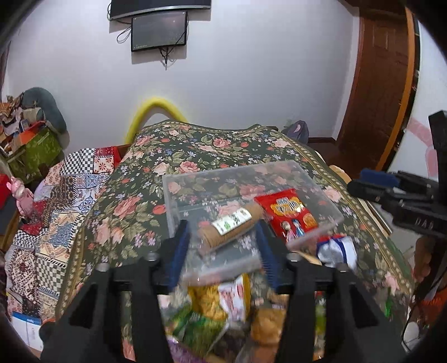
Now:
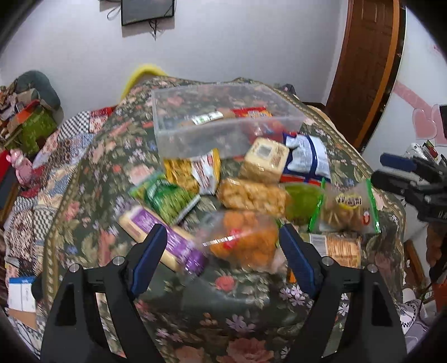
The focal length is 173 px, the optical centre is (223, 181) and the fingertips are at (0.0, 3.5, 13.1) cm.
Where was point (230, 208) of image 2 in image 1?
[261, 344]
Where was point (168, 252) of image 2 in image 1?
out of view
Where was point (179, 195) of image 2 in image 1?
[209, 331]
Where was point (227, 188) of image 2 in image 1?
[259, 331]
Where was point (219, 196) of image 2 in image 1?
[251, 332]
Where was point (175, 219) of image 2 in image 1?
[207, 352]
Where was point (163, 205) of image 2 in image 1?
[194, 344]
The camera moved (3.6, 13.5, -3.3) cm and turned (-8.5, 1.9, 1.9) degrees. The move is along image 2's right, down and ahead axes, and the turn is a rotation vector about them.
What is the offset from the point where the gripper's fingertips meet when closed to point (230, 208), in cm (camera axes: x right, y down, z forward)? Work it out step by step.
Match in image 1: (261, 344)
Lens distortion: too large to triangulate
Depth by eye ≈ 18.7 cm
Right of the camera = (x - centre x) · depth / focal length = (230 - 223) · 18.7 / 173 = 0.8 cm
Down from the camera = (y - centre y) · depth / focal length = (208 - 181) · 18.7 / 173 = 2.9 cm
Offset = (right, down, depth) - fingertips = (0.8, 2.9, 18.7) - (0.0, 3.5, 13.1) = (0.8, -0.6, 5.6) cm
Is that point where the fingertips would close? no
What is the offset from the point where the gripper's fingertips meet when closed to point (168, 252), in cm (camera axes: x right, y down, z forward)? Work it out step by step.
Match in image 1: out of view, so can't triangulate
Depth by eye ≈ 15.8 cm
Right of the camera ≈ -5.5 cm
Down from the camera ≈ 7.3 cm
Offset = (right, down, depth) - fingertips = (-5.5, 7.3, 15.8) - (0.0, 3.5, 13.1) = (-5.5, 3.8, 2.7) cm
Is that point where the fingertips would close? no
